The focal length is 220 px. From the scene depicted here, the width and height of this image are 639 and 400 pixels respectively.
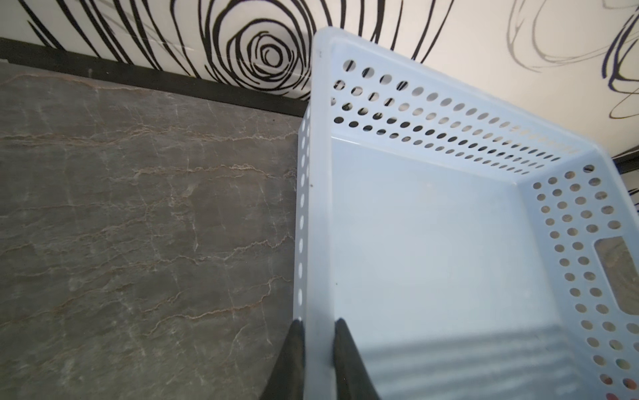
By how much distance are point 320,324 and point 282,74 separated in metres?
0.213

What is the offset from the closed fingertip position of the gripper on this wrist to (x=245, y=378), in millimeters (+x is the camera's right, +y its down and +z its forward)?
(-44, 50, 40)

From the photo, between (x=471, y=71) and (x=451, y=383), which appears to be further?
(x=471, y=71)

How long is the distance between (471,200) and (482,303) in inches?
3.99

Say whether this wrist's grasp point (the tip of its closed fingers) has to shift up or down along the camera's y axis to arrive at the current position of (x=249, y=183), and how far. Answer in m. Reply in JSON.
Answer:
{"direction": "up", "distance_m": 0.064}

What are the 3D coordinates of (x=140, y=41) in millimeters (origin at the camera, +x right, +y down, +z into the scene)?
(-140, -118, 177)

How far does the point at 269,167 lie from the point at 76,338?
0.143 metres

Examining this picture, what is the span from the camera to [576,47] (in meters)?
0.238

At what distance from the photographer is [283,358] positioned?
72mm

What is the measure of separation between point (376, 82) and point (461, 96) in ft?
0.235

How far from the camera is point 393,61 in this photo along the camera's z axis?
14.6cm

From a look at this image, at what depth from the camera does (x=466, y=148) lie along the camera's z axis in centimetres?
23.1

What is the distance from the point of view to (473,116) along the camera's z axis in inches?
7.61

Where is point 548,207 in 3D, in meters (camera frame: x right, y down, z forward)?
(0.280, 0.007, 0.270)

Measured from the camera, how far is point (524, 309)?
0.235 metres

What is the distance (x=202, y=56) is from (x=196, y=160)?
0.095m

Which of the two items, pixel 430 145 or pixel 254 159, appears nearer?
pixel 254 159

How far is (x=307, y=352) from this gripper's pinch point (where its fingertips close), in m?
0.019

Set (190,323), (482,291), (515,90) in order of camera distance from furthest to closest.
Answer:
(515,90) → (482,291) → (190,323)

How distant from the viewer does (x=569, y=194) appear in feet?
0.831

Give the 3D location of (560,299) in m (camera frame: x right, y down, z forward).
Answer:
(0.275, 0.103, 0.252)

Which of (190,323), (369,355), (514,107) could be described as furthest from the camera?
(514,107)

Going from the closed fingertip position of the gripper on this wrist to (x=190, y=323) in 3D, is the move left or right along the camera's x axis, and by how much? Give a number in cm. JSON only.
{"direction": "left", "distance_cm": 7.6}

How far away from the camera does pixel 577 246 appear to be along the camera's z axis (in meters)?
0.246

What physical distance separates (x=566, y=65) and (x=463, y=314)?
29.4 centimetres

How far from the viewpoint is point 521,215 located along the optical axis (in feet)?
0.922
